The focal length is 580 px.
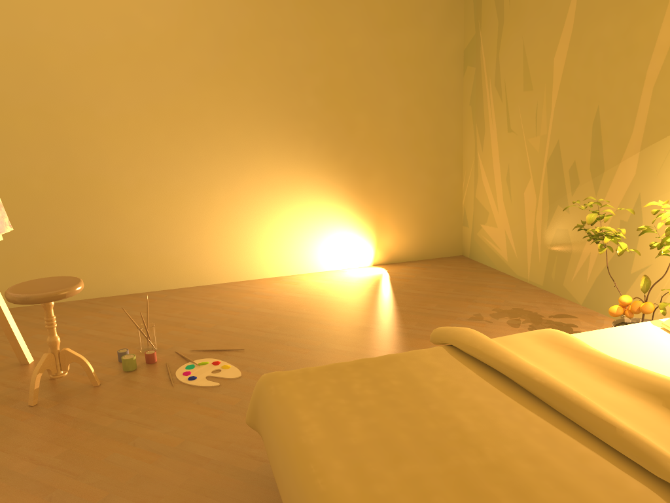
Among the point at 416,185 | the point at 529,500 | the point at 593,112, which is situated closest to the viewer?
the point at 529,500

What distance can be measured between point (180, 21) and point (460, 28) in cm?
231

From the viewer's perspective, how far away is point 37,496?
6.87 ft

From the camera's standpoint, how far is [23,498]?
2.08 meters

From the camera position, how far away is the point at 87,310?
4225mm

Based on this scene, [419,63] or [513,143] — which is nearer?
[513,143]

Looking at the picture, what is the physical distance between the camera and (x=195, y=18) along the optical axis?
432cm

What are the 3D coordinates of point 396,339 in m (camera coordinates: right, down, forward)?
(0.36, 0.52, 3.41)

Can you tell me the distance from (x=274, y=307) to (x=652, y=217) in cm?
243

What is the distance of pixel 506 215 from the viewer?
15.1 feet

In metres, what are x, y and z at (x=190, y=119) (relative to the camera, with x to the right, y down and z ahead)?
(-1.11, -1.01, 4.45)

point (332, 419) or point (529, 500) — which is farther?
point (332, 419)

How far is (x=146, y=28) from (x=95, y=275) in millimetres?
1889

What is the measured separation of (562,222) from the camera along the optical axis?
13.0ft

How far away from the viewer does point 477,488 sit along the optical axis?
53.2 inches

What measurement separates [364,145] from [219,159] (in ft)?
3.97

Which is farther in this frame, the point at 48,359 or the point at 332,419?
the point at 48,359

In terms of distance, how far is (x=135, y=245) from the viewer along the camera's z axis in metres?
4.52

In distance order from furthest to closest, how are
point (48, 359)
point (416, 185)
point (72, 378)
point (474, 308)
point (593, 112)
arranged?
point (416, 185) → point (474, 308) → point (593, 112) → point (72, 378) → point (48, 359)

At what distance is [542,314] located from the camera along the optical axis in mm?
3734

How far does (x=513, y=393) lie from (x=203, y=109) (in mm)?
3446

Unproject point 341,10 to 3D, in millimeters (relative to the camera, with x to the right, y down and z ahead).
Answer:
(49, -1915, 4610)

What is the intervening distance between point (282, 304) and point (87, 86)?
2.11 metres
